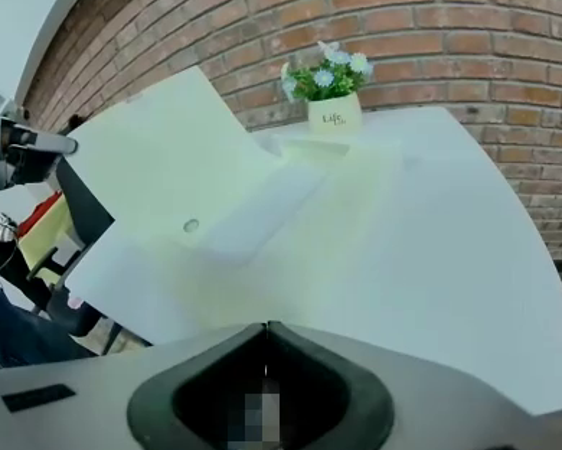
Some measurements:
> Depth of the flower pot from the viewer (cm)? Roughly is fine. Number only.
43
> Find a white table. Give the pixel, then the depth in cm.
453,267, 19 cm
